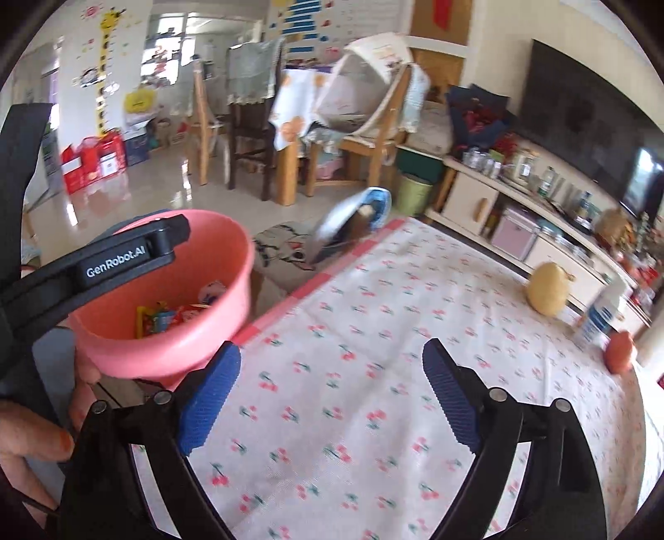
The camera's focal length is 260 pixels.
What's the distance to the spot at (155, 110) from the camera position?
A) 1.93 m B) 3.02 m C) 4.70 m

A)

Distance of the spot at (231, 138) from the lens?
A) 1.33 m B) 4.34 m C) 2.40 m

A)

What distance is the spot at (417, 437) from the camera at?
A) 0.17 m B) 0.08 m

A)

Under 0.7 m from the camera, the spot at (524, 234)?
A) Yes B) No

B)

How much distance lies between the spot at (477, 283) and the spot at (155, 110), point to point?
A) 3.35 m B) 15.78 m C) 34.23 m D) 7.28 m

A)

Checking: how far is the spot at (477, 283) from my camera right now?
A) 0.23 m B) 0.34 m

B)

